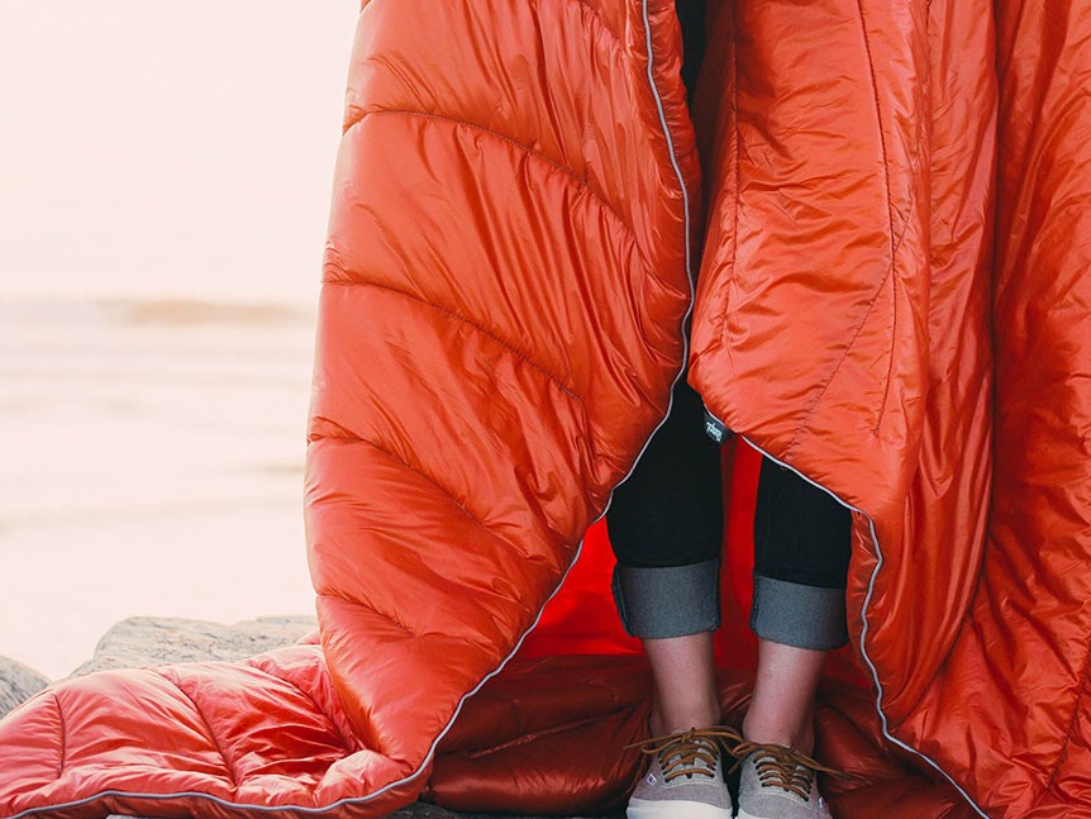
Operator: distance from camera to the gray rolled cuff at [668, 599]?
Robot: 2.07 m
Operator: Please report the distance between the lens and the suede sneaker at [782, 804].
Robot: 2.01 m
